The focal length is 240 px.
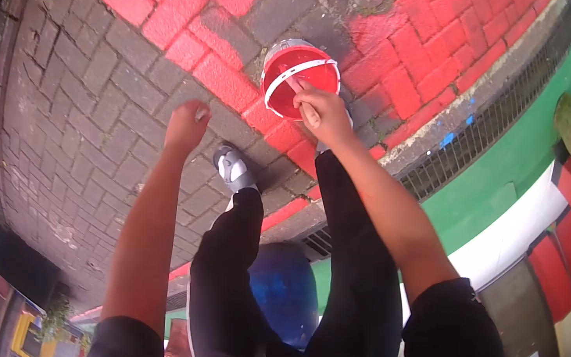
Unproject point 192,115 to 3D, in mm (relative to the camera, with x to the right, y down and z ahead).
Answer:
(-182, -122, 435)

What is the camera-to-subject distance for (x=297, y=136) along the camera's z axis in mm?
819

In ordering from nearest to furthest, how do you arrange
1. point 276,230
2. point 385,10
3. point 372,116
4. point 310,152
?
point 385,10
point 372,116
point 310,152
point 276,230

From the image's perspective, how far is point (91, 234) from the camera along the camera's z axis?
1.160 metres

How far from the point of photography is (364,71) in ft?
2.204

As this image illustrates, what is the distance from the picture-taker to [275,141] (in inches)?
32.53

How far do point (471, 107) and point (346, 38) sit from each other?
667mm

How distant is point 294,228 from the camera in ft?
3.753

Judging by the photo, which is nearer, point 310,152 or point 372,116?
point 372,116

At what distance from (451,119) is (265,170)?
81.2 cm

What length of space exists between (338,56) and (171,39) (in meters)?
0.490

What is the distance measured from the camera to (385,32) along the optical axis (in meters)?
0.593

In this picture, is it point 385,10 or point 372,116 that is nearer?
point 385,10

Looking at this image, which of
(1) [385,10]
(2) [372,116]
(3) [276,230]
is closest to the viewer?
(1) [385,10]

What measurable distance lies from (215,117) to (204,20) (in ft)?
1.033

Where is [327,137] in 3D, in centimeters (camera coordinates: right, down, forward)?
(7.4, -7.1, 41.8)

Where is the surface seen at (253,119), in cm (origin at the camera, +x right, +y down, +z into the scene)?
(-10.3, -19.1, 75.4)

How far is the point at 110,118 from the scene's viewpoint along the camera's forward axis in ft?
2.254

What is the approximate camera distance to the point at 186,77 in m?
0.634

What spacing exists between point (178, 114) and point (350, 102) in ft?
1.777

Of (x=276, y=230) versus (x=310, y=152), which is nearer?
(x=310, y=152)

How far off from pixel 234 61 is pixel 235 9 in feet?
0.514

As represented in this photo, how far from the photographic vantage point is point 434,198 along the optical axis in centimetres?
111.6
